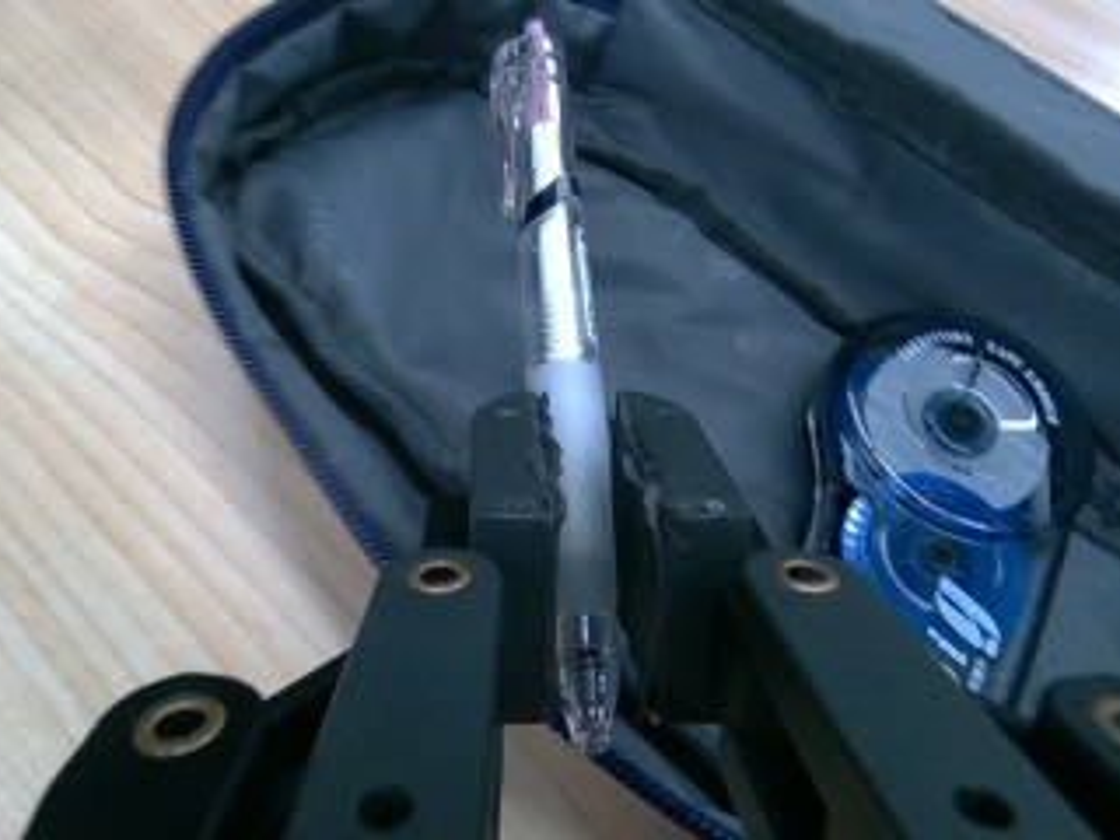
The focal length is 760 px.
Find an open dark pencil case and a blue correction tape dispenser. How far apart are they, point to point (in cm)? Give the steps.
Open dark pencil case: pixel (372, 264), depth ≈ 15.7 cm
Blue correction tape dispenser: pixel (950, 474), depth ≈ 13.4 cm
Offset across the image ≈ 11.4 cm
Depth offset = 15.7 - 13.4 = 2.3 cm
Distance = √(offset across the image² + depth offset²) = √(11.4² + 2.3²) = 11.6 cm
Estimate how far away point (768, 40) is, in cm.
15.6
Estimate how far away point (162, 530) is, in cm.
14.4
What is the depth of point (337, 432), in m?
0.133
